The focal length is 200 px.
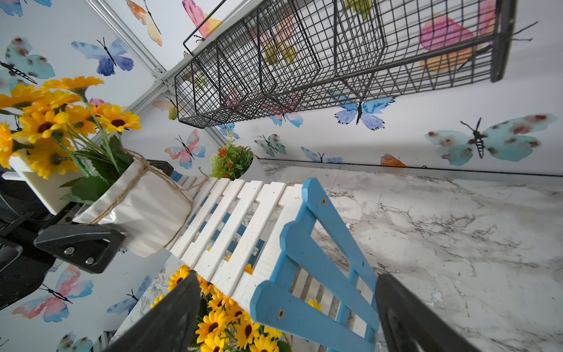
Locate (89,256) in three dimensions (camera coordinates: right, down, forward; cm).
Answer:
(-19.6, 7.7, 20.0)

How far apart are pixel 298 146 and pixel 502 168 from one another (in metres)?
0.449

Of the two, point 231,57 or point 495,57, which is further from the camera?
point 231,57

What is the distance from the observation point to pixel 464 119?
0.333m

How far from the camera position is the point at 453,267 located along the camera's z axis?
0.306 metres

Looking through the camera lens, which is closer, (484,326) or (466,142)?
(484,326)

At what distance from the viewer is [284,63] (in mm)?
415

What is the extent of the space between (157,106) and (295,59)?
23.15 inches

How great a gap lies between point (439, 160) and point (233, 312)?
0.467m

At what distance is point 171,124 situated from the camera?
764 millimetres

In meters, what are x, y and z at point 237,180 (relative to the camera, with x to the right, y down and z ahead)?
(-0.056, 0.007, 0.243)

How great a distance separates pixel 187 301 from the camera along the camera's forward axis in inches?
3.47

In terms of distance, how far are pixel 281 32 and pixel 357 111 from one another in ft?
0.694

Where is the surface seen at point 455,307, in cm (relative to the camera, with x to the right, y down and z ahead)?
(24.5, 17.6, 27.9)

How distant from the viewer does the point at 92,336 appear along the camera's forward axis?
0.640 m

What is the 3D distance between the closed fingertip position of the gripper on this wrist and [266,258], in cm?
5.8

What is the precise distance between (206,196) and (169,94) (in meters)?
0.651

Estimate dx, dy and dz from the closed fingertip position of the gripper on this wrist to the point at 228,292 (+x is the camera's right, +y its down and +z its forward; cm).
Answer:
(-4.3, 3.4, 5.6)

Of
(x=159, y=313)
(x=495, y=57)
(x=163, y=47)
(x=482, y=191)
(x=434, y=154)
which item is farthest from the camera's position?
(x=163, y=47)

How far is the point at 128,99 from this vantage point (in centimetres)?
66.6

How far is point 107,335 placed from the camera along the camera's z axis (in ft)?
2.142

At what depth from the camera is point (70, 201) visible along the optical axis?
0.219m

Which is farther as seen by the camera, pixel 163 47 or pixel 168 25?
pixel 163 47

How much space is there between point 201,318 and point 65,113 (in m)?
0.283

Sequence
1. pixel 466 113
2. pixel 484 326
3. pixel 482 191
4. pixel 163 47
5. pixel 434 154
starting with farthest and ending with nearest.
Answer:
pixel 163 47
pixel 434 154
pixel 482 191
pixel 466 113
pixel 484 326

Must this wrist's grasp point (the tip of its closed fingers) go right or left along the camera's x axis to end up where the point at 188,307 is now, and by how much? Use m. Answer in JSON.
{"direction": "left", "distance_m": 0.043}

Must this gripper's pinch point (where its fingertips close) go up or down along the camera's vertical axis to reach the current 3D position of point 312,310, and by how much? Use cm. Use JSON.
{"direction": "down", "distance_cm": 5.0}
